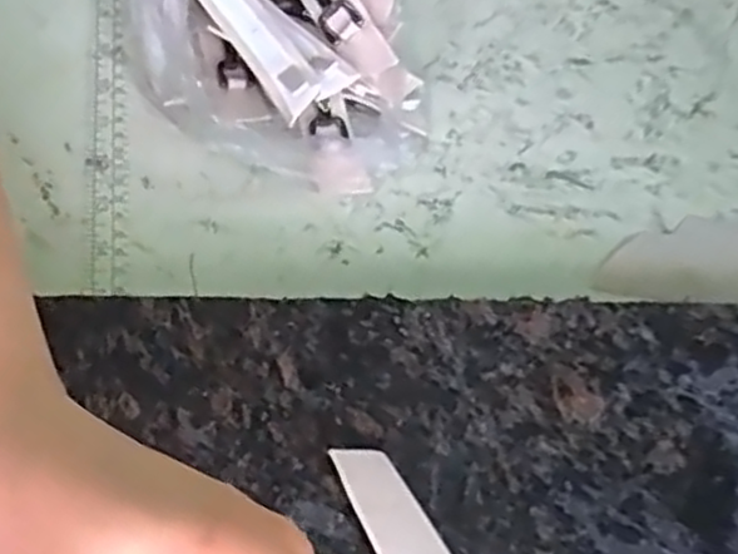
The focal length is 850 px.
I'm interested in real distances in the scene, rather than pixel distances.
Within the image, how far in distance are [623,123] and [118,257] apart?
0.279 metres

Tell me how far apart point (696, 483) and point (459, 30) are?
26.6 cm

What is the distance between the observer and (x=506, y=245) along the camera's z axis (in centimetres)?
43.5

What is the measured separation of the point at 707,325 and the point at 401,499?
0.161 meters

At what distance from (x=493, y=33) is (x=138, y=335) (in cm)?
28.9

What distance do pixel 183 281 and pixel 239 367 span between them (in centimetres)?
6.1

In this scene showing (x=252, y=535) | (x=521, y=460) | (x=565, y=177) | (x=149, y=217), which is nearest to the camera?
(x=252, y=535)

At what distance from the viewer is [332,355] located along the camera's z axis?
355mm

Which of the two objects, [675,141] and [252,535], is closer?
[252,535]

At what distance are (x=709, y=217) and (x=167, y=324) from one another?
28.2 cm

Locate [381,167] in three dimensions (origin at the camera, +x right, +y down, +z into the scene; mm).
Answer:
(2, -52, 421)

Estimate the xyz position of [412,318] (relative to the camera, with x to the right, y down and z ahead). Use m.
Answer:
(0.014, 0.017, 0.375)

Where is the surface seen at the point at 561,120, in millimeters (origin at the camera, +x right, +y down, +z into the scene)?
(93, -82, 491)

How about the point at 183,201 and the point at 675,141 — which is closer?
the point at 183,201

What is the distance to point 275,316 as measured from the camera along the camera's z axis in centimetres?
35.7

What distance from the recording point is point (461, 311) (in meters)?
0.383

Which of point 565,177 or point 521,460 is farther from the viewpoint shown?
point 565,177

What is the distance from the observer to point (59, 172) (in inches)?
15.38

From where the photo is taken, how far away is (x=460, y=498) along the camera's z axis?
33.7cm

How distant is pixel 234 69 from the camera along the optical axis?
1.454 ft

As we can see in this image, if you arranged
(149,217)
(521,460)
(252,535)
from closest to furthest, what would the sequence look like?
(252,535), (521,460), (149,217)

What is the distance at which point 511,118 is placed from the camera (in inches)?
19.19

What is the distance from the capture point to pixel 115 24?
0.445 metres
